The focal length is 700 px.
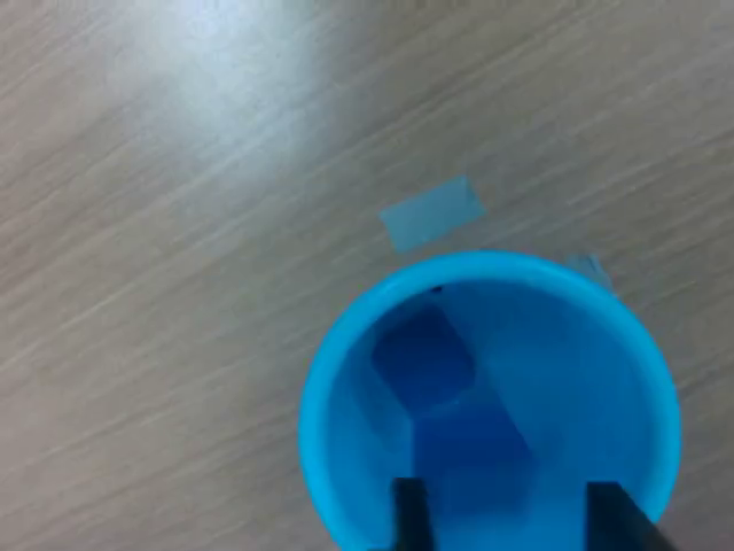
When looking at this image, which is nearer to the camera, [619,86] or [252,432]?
[619,86]

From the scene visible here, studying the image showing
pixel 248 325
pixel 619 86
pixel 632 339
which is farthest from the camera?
pixel 248 325

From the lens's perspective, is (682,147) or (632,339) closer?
(632,339)

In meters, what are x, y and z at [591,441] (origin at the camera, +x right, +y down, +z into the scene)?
(0.071, 0.052, 0.224)

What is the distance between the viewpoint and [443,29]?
0.241m

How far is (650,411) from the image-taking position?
0.594 ft

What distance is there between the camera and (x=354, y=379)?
0.234 m

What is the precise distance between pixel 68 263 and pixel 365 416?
0.127 metres

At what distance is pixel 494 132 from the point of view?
245 millimetres

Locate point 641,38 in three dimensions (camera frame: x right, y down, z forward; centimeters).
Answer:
(9.2, -8.0, 23.6)

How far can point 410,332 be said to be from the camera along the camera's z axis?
24.5cm

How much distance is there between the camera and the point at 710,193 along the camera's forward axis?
241 millimetres

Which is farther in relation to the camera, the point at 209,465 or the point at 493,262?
the point at 209,465

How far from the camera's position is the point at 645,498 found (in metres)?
0.185

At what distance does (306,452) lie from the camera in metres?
0.194

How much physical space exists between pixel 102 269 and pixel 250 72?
0.302ft

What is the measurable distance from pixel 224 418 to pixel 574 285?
0.151 m

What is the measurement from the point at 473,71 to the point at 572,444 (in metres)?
0.130

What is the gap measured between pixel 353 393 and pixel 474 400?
0.163 ft

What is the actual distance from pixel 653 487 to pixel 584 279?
2.26 inches

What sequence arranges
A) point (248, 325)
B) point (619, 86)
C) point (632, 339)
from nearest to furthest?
point (632, 339) < point (619, 86) < point (248, 325)

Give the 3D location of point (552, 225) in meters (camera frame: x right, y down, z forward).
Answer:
(0.066, -0.018, 0.248)

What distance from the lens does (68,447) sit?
10.95 inches
